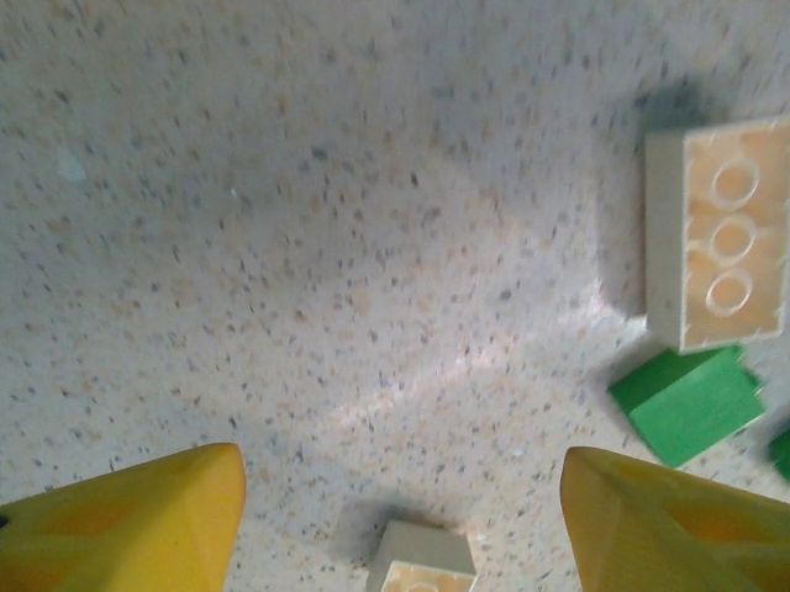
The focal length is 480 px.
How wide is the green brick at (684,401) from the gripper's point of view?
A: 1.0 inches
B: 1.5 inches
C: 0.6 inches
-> B
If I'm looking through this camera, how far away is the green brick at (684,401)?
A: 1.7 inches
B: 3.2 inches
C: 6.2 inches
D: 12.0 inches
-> C
